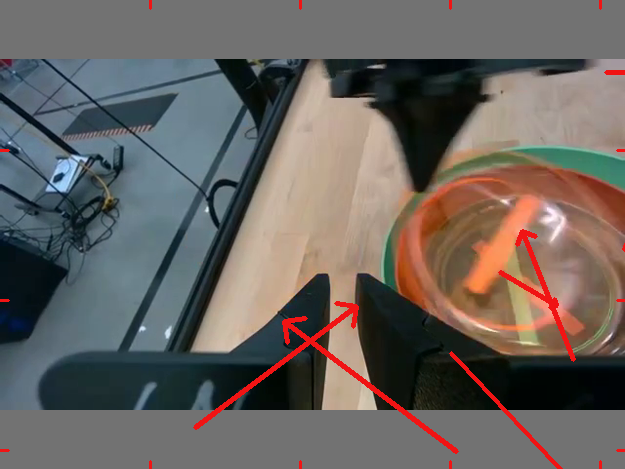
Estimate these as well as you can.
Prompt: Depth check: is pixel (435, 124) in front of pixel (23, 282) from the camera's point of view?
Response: yes

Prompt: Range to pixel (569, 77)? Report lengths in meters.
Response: Depth: 0.40 m.

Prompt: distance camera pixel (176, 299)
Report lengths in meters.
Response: Roughly 1.60 m from the viewpoint.

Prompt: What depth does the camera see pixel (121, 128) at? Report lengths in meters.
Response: 2.99 m.

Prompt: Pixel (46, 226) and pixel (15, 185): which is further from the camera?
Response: Probably pixel (15, 185).

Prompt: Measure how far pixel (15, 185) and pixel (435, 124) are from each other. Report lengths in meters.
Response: Around 3.71 m.

